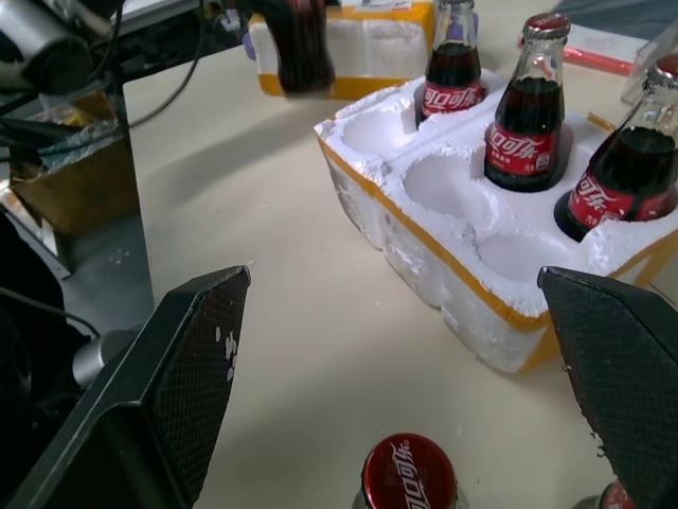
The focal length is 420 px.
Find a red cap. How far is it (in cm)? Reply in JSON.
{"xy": [409, 472], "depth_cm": 13.5}
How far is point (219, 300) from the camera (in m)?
0.081
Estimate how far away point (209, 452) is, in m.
0.073
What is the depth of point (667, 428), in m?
0.062
